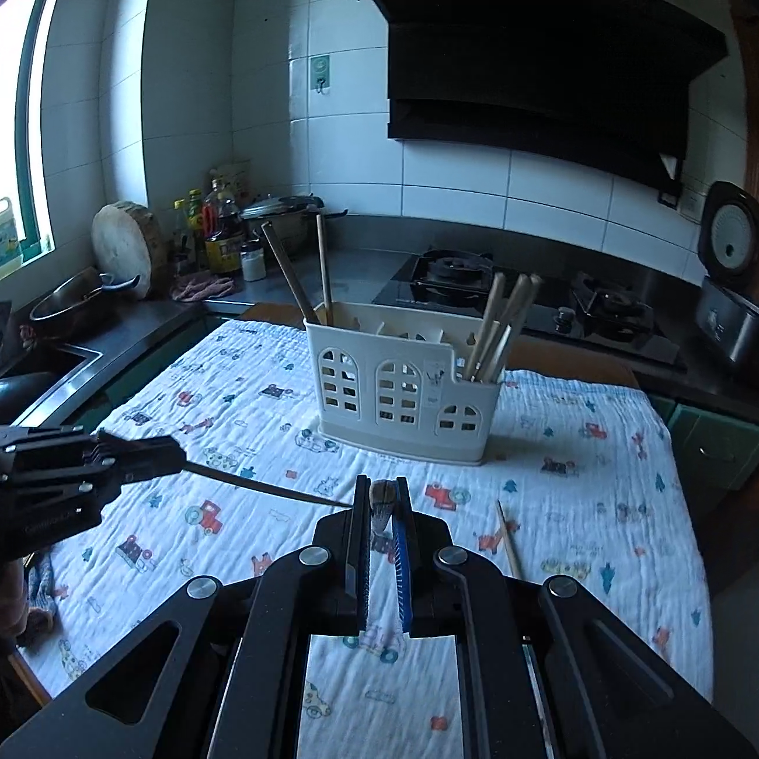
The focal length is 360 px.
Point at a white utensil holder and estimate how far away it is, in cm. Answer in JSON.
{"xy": [392, 391], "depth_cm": 34.6}
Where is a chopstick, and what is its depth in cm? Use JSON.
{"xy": [268, 230], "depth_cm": 28.8}
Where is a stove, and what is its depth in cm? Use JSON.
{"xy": [602, 314], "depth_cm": 74.3}
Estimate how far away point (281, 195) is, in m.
1.131
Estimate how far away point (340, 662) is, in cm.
21.5
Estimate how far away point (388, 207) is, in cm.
106.5
